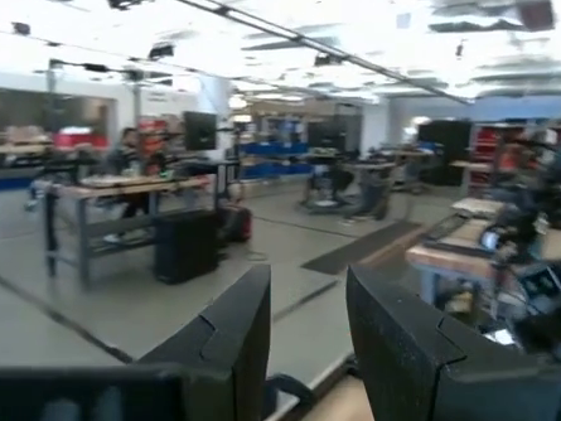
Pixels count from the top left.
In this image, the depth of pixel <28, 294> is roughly 316.3 centimeters.
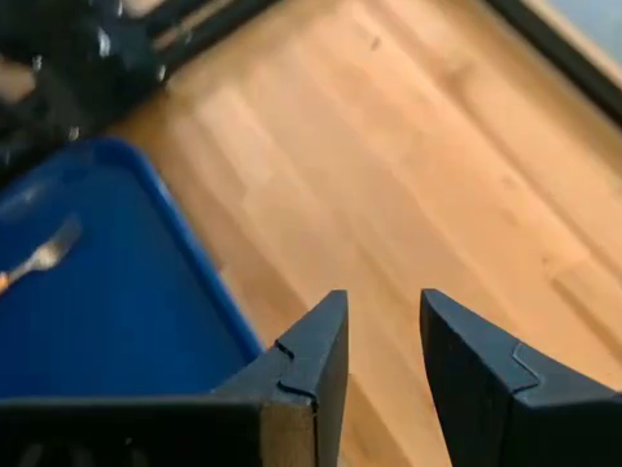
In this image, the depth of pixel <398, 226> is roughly 37.6 centimeters.
